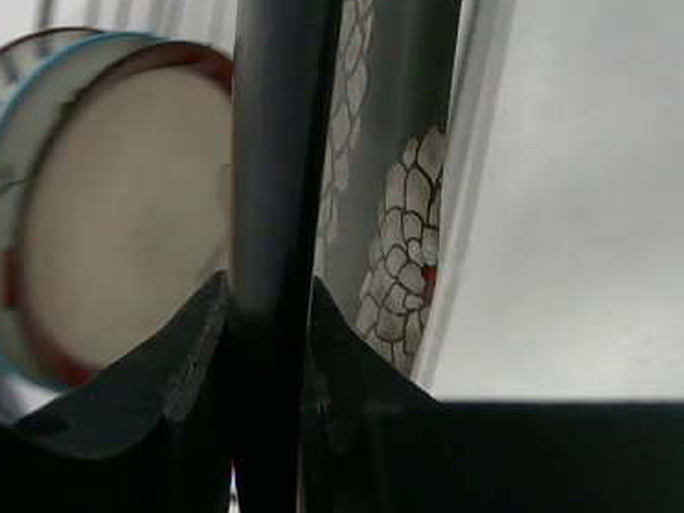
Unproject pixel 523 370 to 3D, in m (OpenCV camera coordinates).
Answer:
(0.114, 0.071, 0.469)

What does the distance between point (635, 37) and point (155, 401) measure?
42.9 centimetres

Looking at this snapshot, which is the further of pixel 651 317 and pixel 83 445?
pixel 651 317

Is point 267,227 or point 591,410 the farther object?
point 267,227

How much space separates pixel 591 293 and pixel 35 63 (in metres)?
0.348

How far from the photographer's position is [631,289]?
1.484ft

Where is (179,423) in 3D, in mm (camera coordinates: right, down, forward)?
(-17, 17, 74)

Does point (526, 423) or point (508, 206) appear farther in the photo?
point (508, 206)

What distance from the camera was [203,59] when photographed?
0.382 meters

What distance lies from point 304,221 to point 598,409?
0.067 metres

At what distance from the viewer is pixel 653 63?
0.433 metres

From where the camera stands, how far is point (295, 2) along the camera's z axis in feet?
0.303

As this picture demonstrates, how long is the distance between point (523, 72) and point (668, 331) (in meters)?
0.181

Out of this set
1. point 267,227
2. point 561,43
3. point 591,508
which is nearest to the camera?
point 591,508

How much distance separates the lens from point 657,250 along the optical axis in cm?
44.7

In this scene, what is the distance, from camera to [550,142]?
0.448 metres

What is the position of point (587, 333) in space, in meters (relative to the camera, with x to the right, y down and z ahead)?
(0.152, 0.047, 0.460)

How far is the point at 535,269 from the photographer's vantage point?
0.460 metres

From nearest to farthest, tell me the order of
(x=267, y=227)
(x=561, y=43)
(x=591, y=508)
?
1. (x=591, y=508)
2. (x=267, y=227)
3. (x=561, y=43)

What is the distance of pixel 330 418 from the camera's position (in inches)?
3.03

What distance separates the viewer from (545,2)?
437 millimetres

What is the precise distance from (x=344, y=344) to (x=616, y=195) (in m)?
0.384

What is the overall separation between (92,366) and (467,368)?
0.233 m
